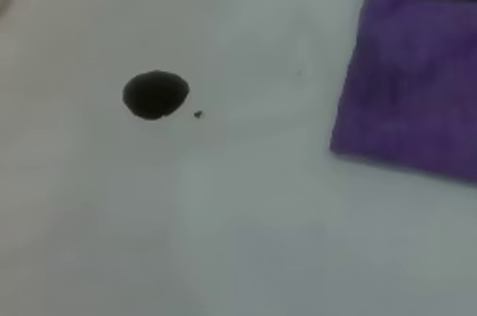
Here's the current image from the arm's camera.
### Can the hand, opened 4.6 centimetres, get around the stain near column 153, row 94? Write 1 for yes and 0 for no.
1

